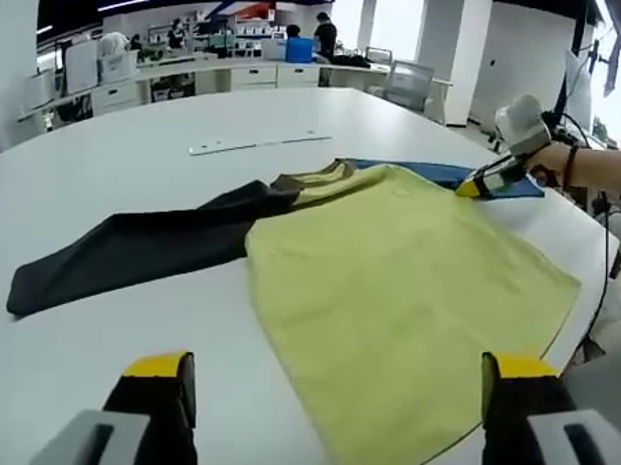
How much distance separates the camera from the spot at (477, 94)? Roughly 416.9 centimeters.
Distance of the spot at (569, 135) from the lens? Roughly 52.4 centimeters.
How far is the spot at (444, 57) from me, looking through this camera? Roughly 344.6 centimeters.
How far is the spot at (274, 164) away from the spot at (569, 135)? Roughly 77.8 centimeters.
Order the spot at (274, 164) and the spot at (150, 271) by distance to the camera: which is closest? The spot at (150, 271).
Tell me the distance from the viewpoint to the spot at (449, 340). Roughly 21.6 centimeters.
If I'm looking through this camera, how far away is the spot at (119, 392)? Roughly 6.9 centimeters.
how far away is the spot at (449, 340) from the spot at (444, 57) Roughly 461.5 centimeters.
